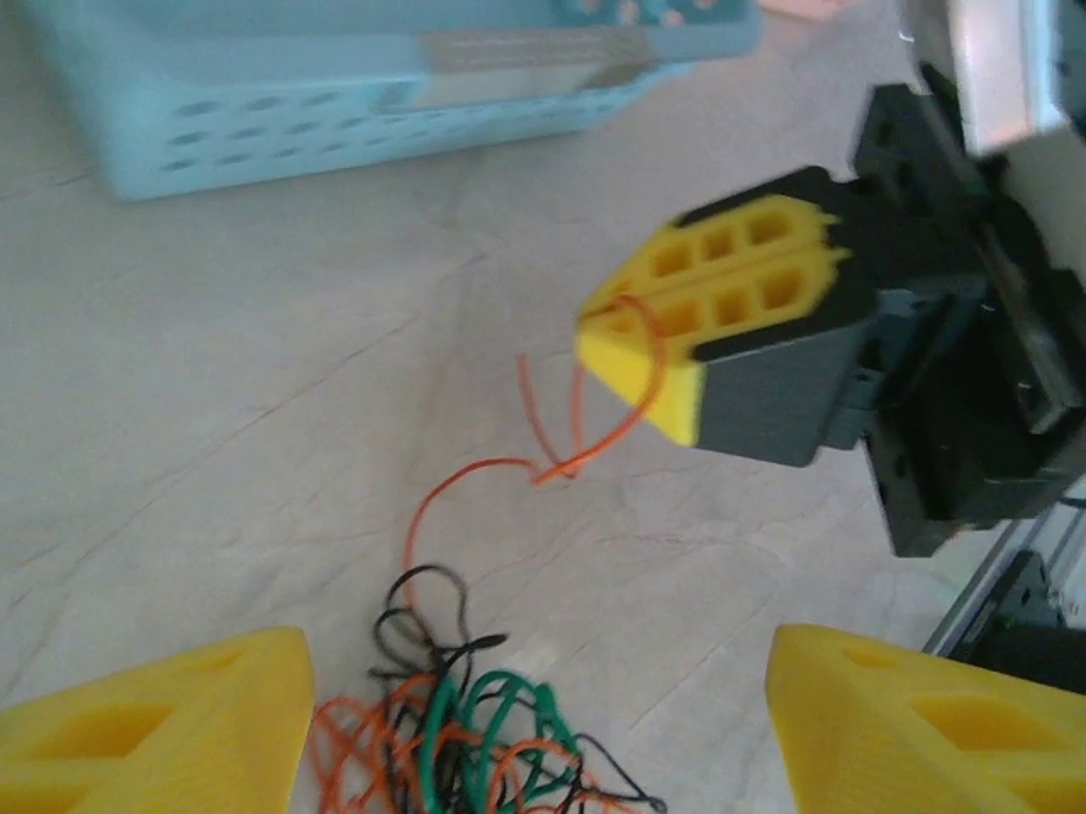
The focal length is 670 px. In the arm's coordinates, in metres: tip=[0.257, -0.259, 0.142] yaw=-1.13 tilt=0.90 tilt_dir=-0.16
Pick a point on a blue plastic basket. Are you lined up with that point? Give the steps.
Blue plastic basket: at (197, 94)
Spot straight below the gripper: (292, 620)
Gap right in the image ~ -0.048 m
Gap up in the image ~ 0.098 m
Image right, in the arm's axes = (cos(yaw), sin(yaw)) = (cos(-1.13), sin(-1.13)) = (0.427, -0.904)
Image up, in the arm's axes = (-sin(yaw), cos(yaw)) = (0.904, 0.427)
Move = gap right * image right + gap up * image up = -0.048 * (0.427, -0.904) + 0.098 * (0.904, 0.427) = (0.068, 0.085) m
Target = tip + move = (0.257, -0.259) + (0.068, 0.085) = (0.325, -0.174) m
Length of the move = sqrt(0.068**2 + 0.085**2) = 0.109 m
Lined up (within 0.02 m)? 0.109 >= 0.02, so no
